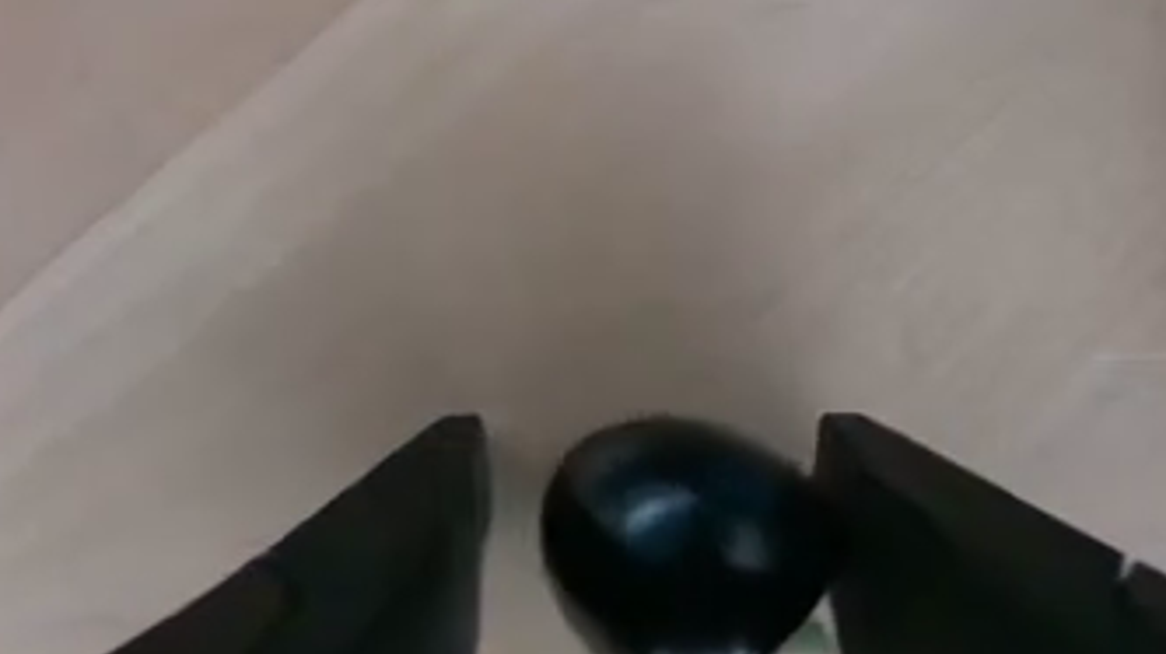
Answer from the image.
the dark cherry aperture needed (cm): 2.3
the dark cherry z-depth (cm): 9.0
